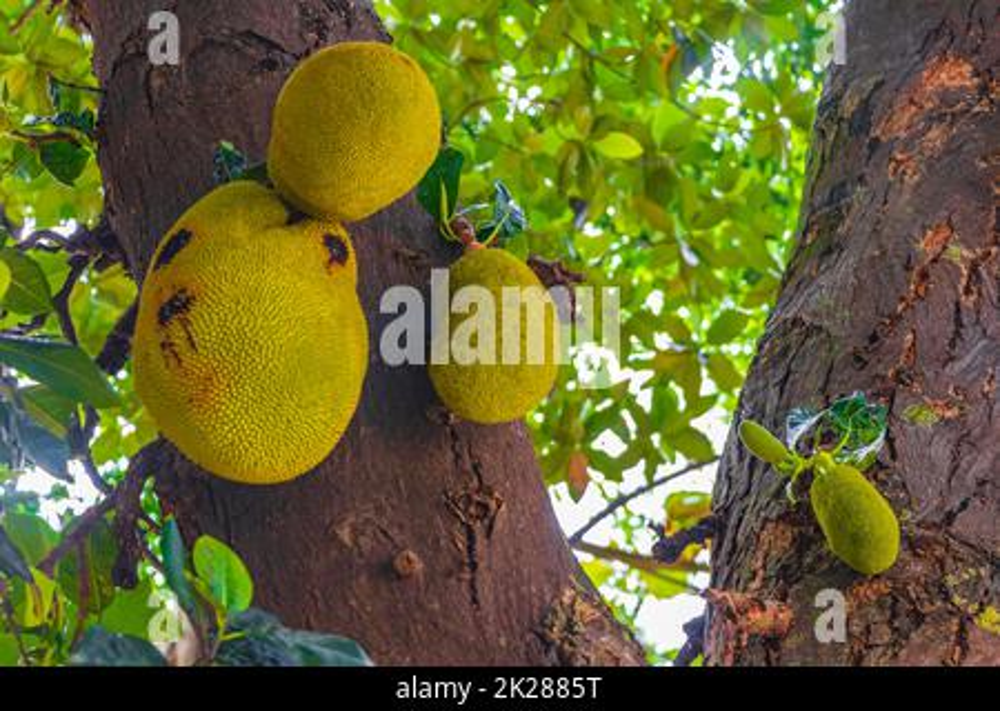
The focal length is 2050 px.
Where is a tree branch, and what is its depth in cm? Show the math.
Pixel: (634, 496)
Edge pixels: (570, 536), (716, 458)
Size in the image = √((716 − 570)² + (536 − 458)²) = 166 px
True size ≈ 31.4 cm
Distance from the camera = focal length × true size ÷ size in the image = 2050 × 31.4 ÷ 166 = 387.8 cm
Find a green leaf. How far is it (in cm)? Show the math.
Pixel: (285, 645)
Edge pixels: (223, 643), (367, 656)
Size in the image = √((367 − 223)² + (656 − 643)²) = 145 px
True size ≈ 16.7 cm
Distance from the camera = focal length × true size ÷ size in the image = 2050 × 16.7 ÷ 145 = 236.1 cm
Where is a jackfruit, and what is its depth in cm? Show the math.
Pixel: (252, 336)
Edge pixels: (245, 183), (256, 483)
Size in the image = √((256 − 245)² + (483 − 183)²) = 300 px
True size ≈ 39.1 cm
Distance from the camera = focal length × true size ÷ size in the image = 2050 × 39.1 ÷ 300 = 267.2 cm
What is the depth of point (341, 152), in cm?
275.6
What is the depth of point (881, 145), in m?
3.586
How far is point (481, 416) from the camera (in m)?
2.826
